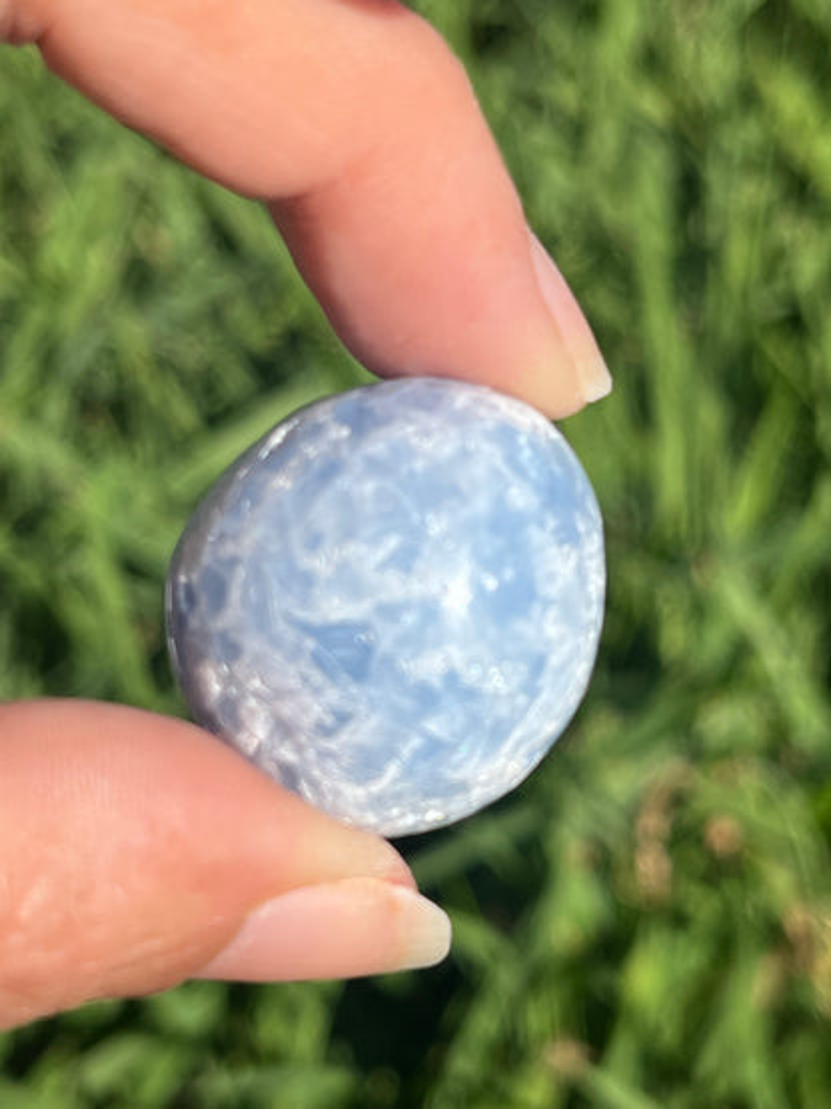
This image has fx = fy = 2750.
The point at (314, 244) to the blue stone sphere located at (394, 602), how far in cm? Just the number. -> 4
The point at (454, 98) to the point at (550, 482), how far in cm? Just the number. -> 3
Tell me which of the point at (314, 244) and the blue stone sphere located at (394, 602) sits nearer to the lens. -> blue stone sphere located at (394, 602)
How far back from the lens is the point at (314, 660) in cm? Just the number. -> 16
How far back from the lens is the point at (454, 98) in cm? Just the number. -> 18
